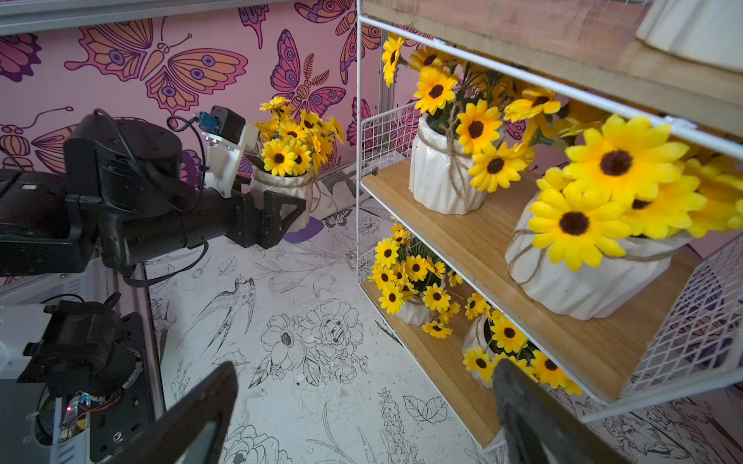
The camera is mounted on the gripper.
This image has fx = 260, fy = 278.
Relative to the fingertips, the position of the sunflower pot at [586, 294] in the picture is higher.
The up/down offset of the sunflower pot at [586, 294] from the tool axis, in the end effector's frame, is 3.4 cm down.
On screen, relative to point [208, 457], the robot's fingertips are higher.
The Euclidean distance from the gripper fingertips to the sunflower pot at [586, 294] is 18.0 cm.
